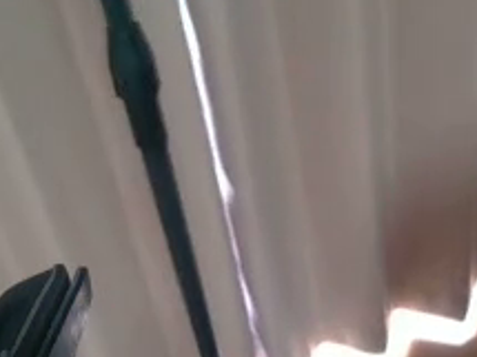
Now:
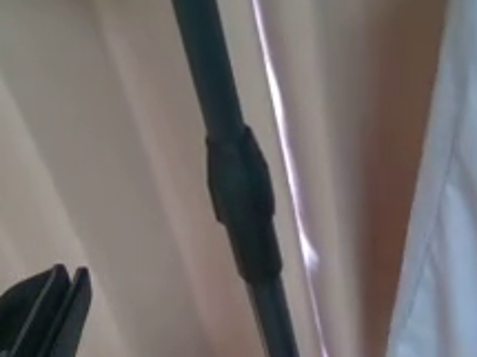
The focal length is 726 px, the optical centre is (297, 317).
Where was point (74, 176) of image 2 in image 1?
[20, 103]
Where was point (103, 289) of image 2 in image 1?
[44, 207]
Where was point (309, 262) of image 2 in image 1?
[222, 196]
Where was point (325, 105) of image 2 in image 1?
[229, 56]
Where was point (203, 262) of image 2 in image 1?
[131, 191]
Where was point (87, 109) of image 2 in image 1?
[32, 47]
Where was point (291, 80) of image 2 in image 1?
[199, 32]
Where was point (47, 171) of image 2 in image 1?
out of view
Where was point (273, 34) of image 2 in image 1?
out of view
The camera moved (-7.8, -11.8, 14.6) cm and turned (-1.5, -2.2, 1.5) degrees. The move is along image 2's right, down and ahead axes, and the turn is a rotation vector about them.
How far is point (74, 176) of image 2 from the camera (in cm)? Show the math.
Match in image 1: (20, 103)
Lens distortion: small
With the camera's turn undone = (20, 103) rotated by (1.5, 2.2, -1.5) degrees = (44, 92)
Disparity in y = 92 - 176 = -84 px
Pixels from centre = 92 - 317 = -225 px
Depth = (focal length * move down - pixels from centre * move ahead) / disparity = (726 * (-11.8) - (-225) * 14.6) / (-84) = (-8566.8 - (-3285)) / (-84) = -5281.8 / (-84) = 62.9 cm
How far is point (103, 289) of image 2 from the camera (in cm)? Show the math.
Match in image 1: (44, 207)
Lens distortion: small
With the camera's turn undone = (44, 207) rotated by (1.5, 2.2, -1.5) degrees = (71, 195)
Disparity in y = 195 - 289 = -94 px
Pixels from centre = 195 - 317 = -122 px
Depth = (focal length * move down - pixels from centre * move ahead) / disparity = (726 * (-11.8) - (-122) * 14.6) / (-94) = (-8566.8 - (-1781.2)) / (-94) = -6785.6 / (-94) = 72.2 cm
